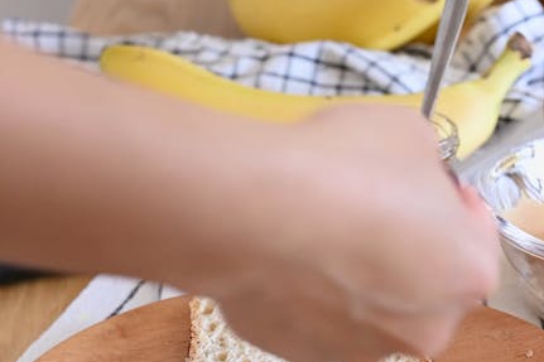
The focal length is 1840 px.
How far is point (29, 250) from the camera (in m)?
0.489
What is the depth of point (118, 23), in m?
1.044
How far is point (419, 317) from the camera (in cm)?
52.1
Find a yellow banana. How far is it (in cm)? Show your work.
Position in the image: (289, 106)
Opposite edges: (104, 72), (501, 99)
Apparent size = sqrt((501 - 104)^2 + (99 - 72)^2) = 398 px
True size: about 18.7 cm
Distance = focal length * true size / apparent size = 1840 * 18.7 / 398 = 86.5 cm
